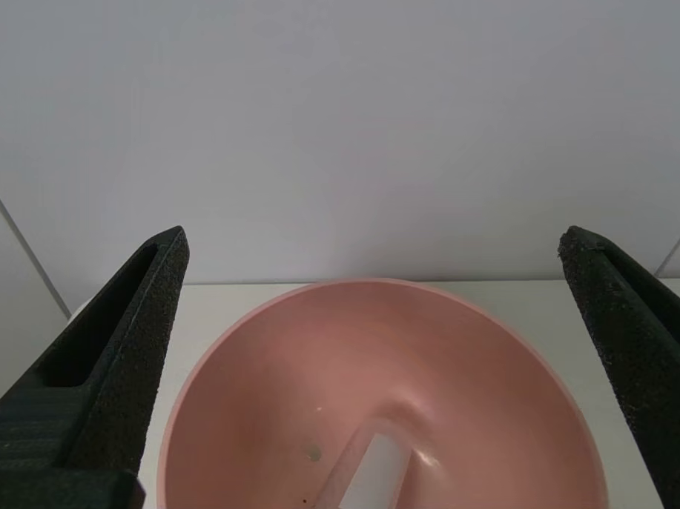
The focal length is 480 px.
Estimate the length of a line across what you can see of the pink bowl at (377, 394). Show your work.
Actual span ≈ 14.5 cm
Edges: (179, 395), (569, 395)
Span in the image = 569 - 179 = 390 px
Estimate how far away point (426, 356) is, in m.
0.23
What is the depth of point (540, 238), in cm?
30.2
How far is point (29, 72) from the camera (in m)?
0.20
